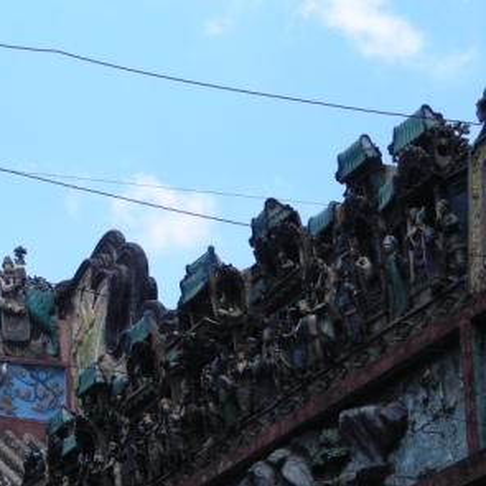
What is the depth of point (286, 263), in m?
12.227
